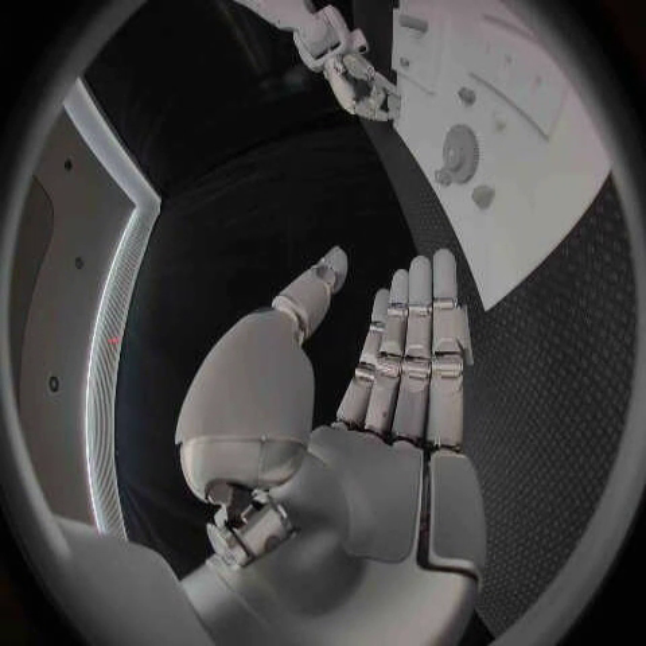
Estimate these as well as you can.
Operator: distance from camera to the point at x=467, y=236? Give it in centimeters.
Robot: Maybe 18.7 cm.
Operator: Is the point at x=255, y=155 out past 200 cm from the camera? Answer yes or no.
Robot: no
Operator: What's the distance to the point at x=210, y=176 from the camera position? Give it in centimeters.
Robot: Maybe 124.8 cm.
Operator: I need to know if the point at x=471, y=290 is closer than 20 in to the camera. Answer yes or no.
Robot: yes
